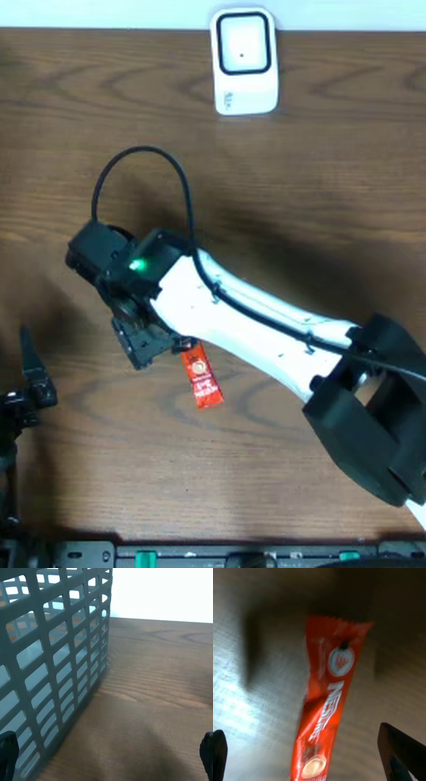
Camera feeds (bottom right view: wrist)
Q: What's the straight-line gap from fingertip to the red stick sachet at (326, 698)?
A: It's 1.2 in.
